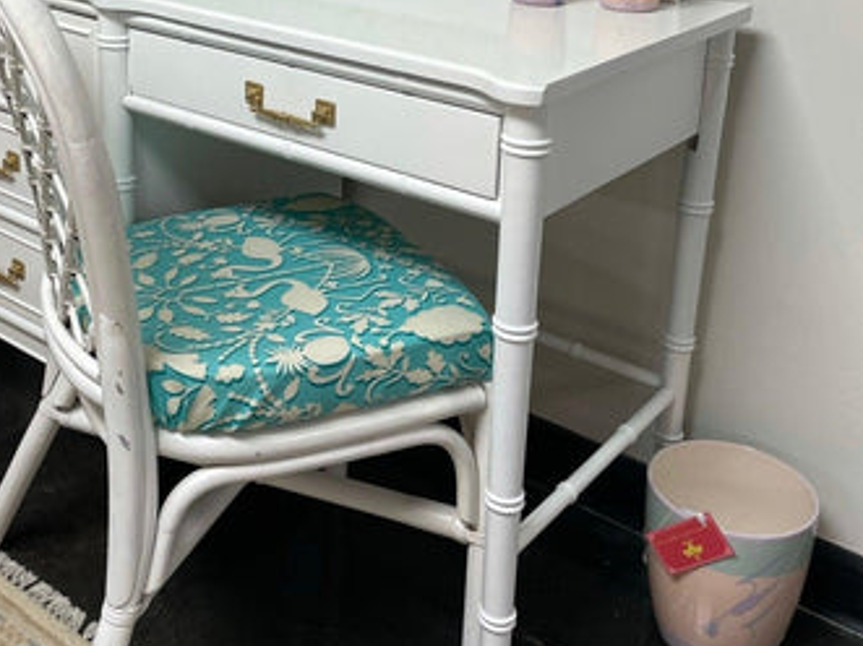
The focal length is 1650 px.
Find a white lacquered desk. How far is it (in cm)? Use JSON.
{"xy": [306, 105], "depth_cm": 191.7}
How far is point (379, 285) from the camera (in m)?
1.940
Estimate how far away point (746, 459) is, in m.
2.186
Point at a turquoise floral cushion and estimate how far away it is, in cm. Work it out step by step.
Position in the image: (295, 316)
Edge pixels: (142, 308), (488, 324)
Span in pixels = √((488 − 142)² + (324 − 308)²) = 346 px
True span ≈ 39.4 cm
Distance = focal length × true span / span in pixels = 1650 × 39.4 / 346 = 187.9 cm
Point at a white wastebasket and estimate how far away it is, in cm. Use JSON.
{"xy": [757, 537], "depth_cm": 199.3}
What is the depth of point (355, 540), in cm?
233.7
